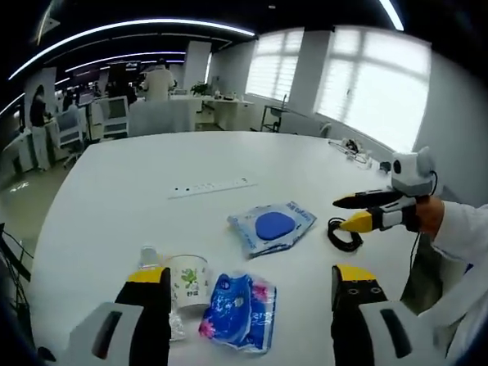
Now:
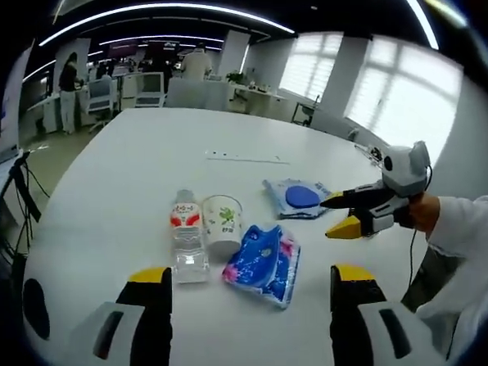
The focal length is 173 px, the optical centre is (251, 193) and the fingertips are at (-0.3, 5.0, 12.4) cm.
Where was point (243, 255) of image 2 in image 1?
[216, 308]
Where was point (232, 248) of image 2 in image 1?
[202, 307]
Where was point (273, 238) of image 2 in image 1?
[243, 287]
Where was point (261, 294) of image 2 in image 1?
[237, 349]
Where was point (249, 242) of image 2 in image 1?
[220, 293]
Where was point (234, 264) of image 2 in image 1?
[209, 319]
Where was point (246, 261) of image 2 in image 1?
[220, 314]
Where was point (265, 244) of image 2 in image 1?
[237, 292]
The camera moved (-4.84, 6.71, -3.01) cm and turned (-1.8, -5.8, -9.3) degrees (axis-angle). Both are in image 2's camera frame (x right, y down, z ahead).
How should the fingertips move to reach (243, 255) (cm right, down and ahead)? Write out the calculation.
Same point in image 1: (216, 308)
Lens distortion: too large to triangulate
Estimated depth: about 27.1 cm
Right of the camera: about -1.2 cm
Down from the camera: about 10.3 cm
From the fingertips = (right, down, depth) - fingertips = (-1.2, 10.3, 27.1) - (-0.3, 5.0, 12.4) = (-0.9, 5.3, 14.7) cm
Between the fingers? no
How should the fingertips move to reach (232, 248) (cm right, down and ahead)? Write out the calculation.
Same point in image 1: (202, 307)
Lens distortion: too large to triangulate
Estimated depth: about 25.4 cm
Right of the camera: about -2.8 cm
Down from the camera: about 8.4 cm
From the fingertips = (right, down, depth) - fingertips = (-2.8, 8.4, 25.4) - (-0.3, 5.0, 12.4) = (-2.5, 3.4, 13.0) cm
Between the fingers? no
